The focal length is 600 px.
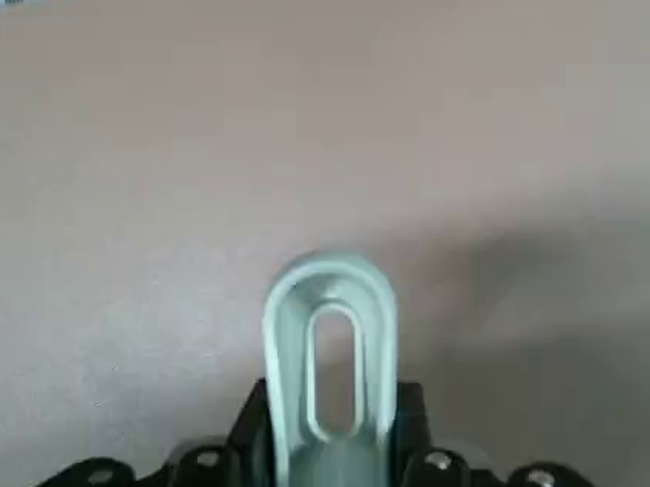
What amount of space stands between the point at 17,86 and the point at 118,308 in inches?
4.52

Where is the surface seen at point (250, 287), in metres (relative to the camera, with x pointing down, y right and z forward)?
(0.019, -0.032, 0.263)

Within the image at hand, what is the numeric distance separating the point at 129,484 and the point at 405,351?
0.159 m

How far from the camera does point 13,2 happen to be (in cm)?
28.8

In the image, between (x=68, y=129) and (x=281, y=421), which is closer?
(x=281, y=421)

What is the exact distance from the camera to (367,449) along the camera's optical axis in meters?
0.151

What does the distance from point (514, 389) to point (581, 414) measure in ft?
0.099

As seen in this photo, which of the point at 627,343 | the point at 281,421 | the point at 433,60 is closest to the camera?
the point at 281,421

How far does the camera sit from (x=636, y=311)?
0.248 m

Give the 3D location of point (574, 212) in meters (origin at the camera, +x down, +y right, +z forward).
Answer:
(-0.014, 0.110, 0.255)

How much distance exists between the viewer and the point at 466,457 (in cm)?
10.9

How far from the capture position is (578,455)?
24.4cm

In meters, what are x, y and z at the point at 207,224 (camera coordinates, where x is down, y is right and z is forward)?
(-0.009, -0.051, 0.268)

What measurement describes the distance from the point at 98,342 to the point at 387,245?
13.1 centimetres

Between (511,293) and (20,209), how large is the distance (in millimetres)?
220

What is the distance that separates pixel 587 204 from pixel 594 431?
0.097 metres

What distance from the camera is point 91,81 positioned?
0.280m

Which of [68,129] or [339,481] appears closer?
[339,481]

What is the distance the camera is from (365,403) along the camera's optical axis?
15.1cm

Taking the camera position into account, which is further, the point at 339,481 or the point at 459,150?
the point at 459,150

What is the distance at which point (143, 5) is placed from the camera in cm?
28.2

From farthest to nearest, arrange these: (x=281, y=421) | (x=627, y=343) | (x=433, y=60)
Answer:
1. (x=433, y=60)
2. (x=627, y=343)
3. (x=281, y=421)

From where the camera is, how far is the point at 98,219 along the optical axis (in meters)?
0.272
